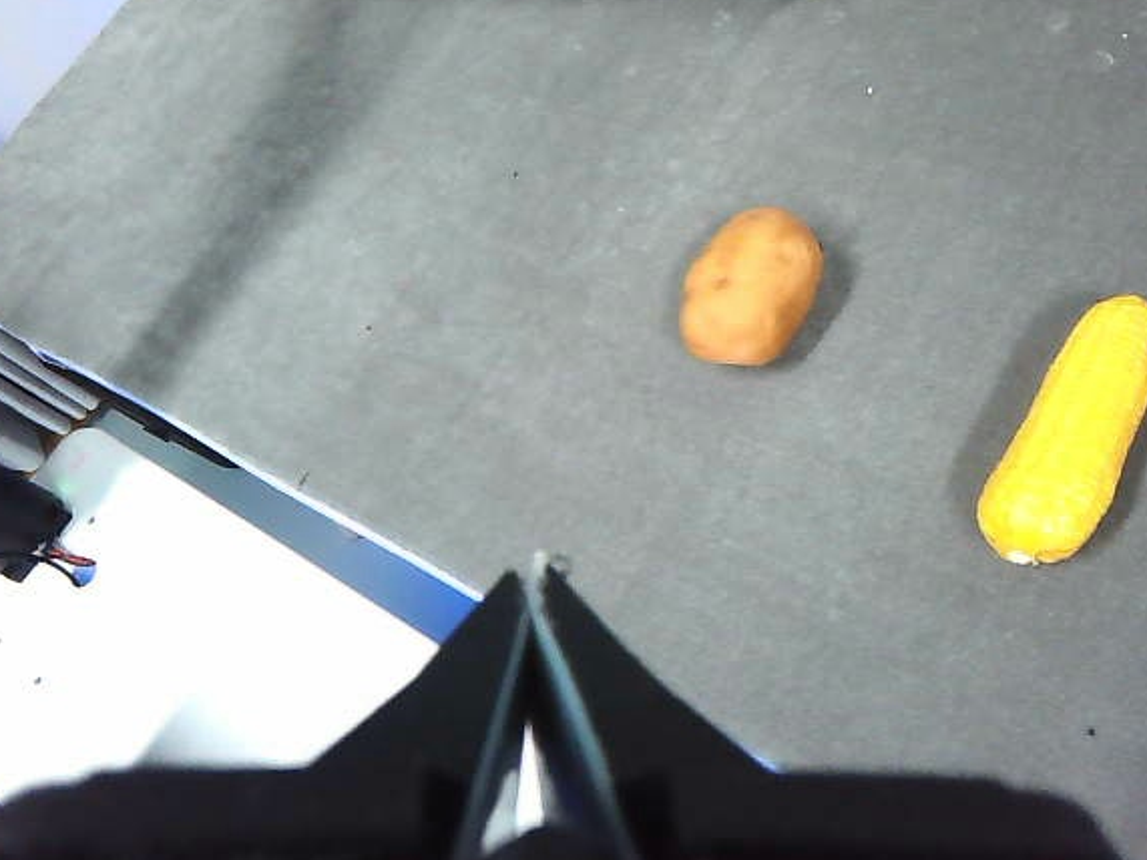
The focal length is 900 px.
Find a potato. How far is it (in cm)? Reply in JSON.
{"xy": [752, 280], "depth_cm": 44.0}
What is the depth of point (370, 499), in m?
0.525
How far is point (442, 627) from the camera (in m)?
0.481
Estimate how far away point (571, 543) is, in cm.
47.0
